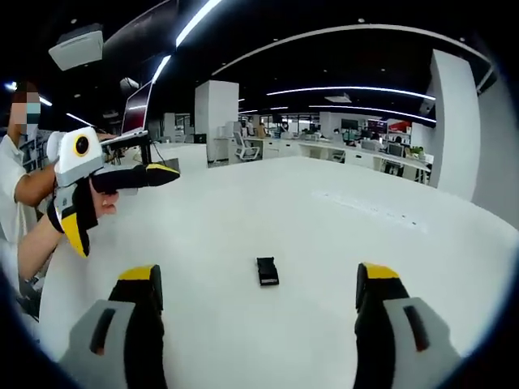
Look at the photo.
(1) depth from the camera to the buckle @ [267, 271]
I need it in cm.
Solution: 17 cm.
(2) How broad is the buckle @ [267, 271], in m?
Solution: 0.02 m.
